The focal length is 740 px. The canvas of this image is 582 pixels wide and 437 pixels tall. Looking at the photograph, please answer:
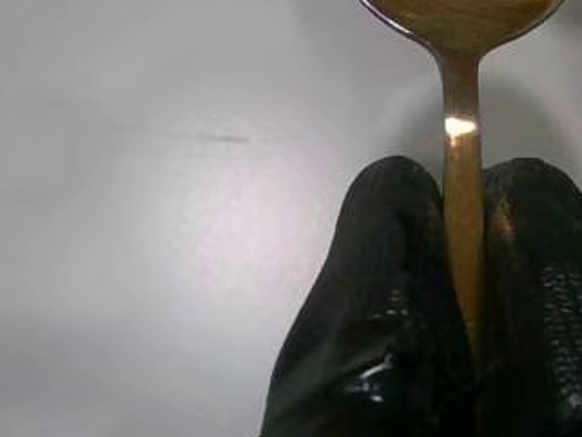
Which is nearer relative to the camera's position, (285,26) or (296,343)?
(296,343)

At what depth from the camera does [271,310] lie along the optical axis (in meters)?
0.131

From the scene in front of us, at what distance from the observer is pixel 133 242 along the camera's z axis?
14.0 cm

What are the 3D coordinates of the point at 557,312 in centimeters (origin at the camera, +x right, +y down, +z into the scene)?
(2.4, 0.9, 6.5)

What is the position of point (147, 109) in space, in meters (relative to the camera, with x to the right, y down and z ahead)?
(-0.028, -0.022, 0.154)

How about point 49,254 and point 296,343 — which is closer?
point 296,343

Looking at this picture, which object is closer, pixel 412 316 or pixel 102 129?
pixel 412 316

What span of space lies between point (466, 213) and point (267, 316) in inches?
1.86

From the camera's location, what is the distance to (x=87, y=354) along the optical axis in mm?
132

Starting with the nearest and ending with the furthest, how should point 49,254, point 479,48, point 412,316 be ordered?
point 412,316, point 479,48, point 49,254

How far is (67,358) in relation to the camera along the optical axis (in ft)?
0.434

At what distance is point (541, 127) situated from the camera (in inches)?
5.67

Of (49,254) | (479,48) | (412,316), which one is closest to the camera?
(412,316)

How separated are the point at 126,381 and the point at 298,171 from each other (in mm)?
47

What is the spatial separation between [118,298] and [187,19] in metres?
0.065

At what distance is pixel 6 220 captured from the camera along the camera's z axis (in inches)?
5.68

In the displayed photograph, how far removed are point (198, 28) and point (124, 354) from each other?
72 mm

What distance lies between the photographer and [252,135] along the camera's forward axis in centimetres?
14.9

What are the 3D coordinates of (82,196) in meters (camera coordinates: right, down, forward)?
(-0.038, -0.004, 0.145)

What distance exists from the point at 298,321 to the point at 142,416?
0.063 m

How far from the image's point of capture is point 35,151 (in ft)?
0.495

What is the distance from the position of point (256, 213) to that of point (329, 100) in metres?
0.029

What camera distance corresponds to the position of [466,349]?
7.0cm
